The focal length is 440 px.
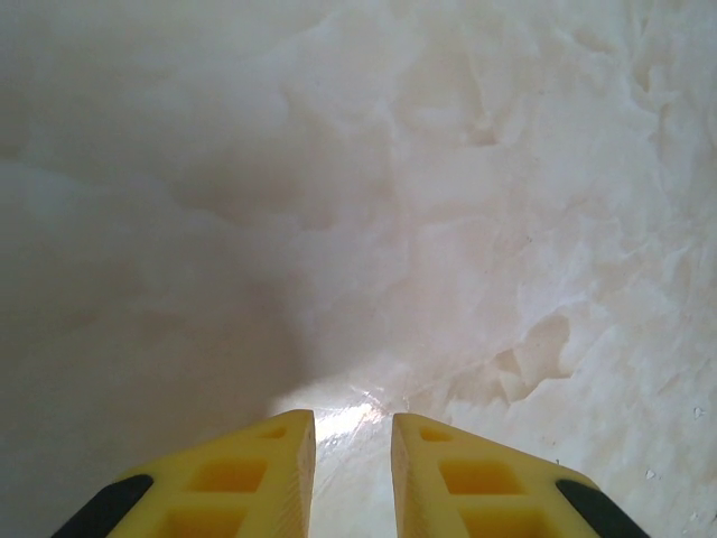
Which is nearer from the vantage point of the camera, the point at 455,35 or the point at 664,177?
the point at 455,35

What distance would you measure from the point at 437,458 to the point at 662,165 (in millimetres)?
170

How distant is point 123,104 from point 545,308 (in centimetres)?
13.4

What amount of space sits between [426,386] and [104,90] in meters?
0.101

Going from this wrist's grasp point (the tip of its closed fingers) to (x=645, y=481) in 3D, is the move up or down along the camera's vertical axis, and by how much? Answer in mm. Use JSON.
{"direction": "down", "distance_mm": 68}

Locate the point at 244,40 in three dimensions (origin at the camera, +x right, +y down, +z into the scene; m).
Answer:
(-0.020, -0.044, 0.084)

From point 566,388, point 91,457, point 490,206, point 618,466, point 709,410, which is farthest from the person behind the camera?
point 709,410

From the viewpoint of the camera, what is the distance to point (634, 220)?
0.170 metres

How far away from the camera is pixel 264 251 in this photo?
0.092 m

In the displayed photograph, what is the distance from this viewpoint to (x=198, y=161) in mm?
83

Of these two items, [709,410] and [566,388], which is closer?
[566,388]

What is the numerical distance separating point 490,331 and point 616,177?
8.0 cm

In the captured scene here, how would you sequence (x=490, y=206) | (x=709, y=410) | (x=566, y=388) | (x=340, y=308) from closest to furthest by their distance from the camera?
(x=340, y=308), (x=490, y=206), (x=566, y=388), (x=709, y=410)

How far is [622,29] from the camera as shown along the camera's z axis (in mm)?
148

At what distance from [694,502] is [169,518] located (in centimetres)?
31.2

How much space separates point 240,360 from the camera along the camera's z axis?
0.093m

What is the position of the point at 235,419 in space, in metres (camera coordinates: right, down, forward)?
(-0.025, 0.032, 0.095)

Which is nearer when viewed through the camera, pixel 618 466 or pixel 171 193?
pixel 171 193

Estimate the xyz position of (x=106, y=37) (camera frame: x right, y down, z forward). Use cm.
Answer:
(-4.0, -3.9, 7.2)

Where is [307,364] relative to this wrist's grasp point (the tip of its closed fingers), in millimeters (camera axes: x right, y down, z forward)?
(-11, -13, 8)

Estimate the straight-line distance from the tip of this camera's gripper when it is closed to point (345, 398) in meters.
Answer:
0.016

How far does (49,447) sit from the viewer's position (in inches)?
3.02

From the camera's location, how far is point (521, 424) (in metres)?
0.150

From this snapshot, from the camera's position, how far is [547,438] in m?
0.161

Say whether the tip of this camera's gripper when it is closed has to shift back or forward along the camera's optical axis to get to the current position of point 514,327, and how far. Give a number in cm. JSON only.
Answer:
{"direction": "forward", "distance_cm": 4.7}

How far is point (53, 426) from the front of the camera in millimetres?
76

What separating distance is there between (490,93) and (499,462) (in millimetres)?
95
